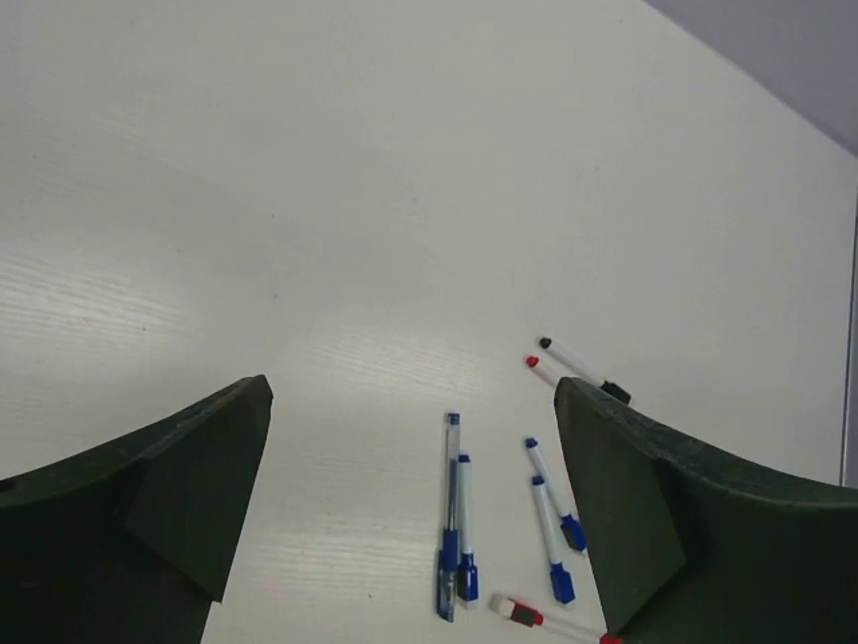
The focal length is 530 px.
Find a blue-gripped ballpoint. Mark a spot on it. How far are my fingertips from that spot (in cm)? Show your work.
Where the fingertips would meet: pixel (412, 386), depth ~ 14.9 cm
Blue-gripped ballpoint: pixel (448, 556), depth ~ 37.6 cm
Ahead = object depth - fingertip depth = 37.6 - 14.9 = 22.7 cm
Right of the fingertips ~ 1.7 cm
Down from the fingertips ~ 14.7 cm
Distance = sqrt(ahead**2 + right**2 + down**2) = sqrt(22.7**2 + 1.7**2 + 14.7**2) = 27.1 cm
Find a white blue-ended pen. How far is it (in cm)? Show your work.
Location: (469, 580)
Edges: (467, 455), (467, 607)
Size in the image = 607 - 455 = 152 px
Physical size ~ 10.8 cm
Distance = focal length * physical size / size in the image = 530 * 10.8 / 152 = 37.7 cm
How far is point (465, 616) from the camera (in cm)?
38.7
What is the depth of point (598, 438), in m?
0.11
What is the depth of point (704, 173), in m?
0.54
